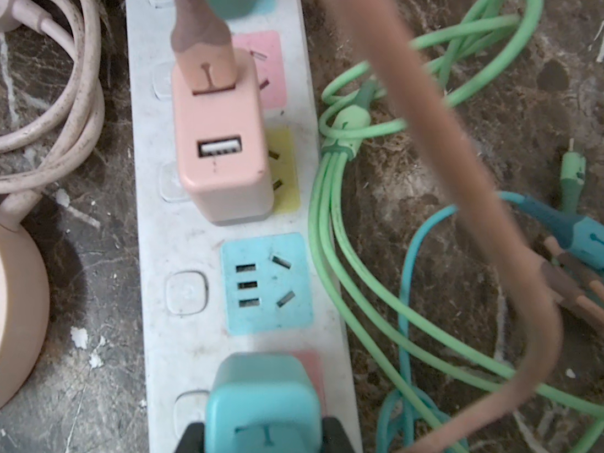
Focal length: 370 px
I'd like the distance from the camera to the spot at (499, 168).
Roughly 19.1 cm.

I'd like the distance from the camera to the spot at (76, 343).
Roughly 16.0 cm.

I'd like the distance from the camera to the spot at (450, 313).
Roughly 17.7 cm.

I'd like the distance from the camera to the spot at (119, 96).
Roughly 18.2 cm.

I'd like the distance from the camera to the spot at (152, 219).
Roughly 14.3 cm.

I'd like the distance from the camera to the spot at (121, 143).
Roughly 17.8 cm.

